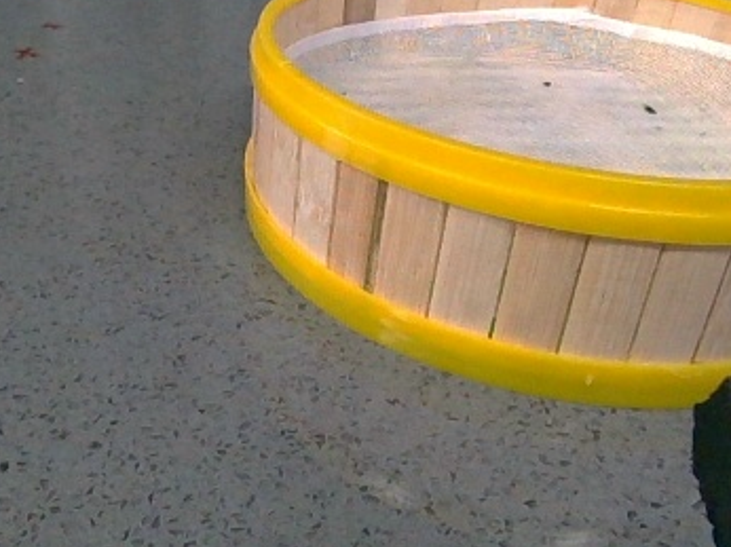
How far must I push the gripper forward so the fingertips line up with the yellow-rimmed wooden steamer basket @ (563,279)? Roughly is fine.
Answer: 10 cm
What's the sideways correction so the jaws line up with the yellow-rimmed wooden steamer basket? Roughly is fine.
Answer: right 7 cm
